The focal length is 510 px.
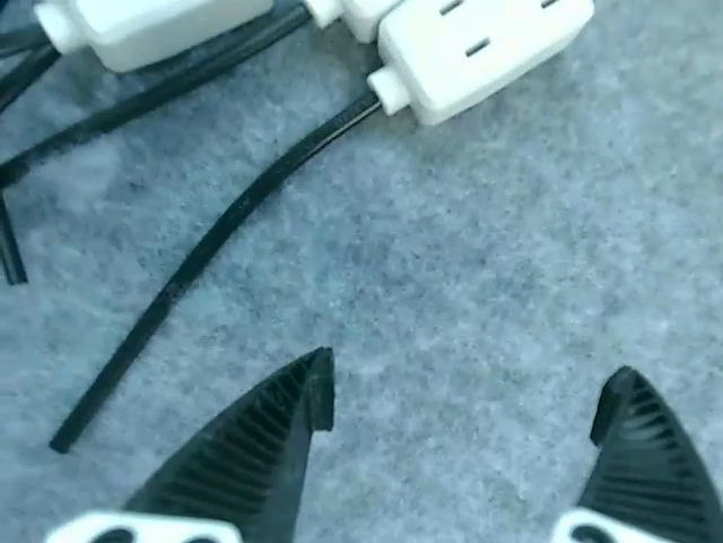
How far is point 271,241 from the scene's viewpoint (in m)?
0.147

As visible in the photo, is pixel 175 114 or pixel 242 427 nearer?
pixel 242 427

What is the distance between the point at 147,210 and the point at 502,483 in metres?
0.129

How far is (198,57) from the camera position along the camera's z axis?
0.144m

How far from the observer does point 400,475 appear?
0.486 feet

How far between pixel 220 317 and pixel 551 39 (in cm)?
11.6

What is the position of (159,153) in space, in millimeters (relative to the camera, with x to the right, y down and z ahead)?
(-60, -34, 146)

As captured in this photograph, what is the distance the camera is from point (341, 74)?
14.5cm

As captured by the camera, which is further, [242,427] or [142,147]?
[142,147]

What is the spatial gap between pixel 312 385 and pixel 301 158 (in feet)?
0.212

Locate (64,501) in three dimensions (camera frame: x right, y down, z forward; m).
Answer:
(-0.089, 0.066, 0.148)

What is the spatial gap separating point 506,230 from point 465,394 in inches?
1.94

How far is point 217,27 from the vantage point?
13.8 centimetres

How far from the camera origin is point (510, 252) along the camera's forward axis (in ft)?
0.487

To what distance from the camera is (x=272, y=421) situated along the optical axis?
10.1 centimetres

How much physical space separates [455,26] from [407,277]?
67mm

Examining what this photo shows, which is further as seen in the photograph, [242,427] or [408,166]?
[408,166]

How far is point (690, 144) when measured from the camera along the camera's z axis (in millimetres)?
148

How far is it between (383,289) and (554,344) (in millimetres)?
52

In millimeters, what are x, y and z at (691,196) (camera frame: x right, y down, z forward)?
(93, -22, 148)

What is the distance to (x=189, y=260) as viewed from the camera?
14.5 centimetres
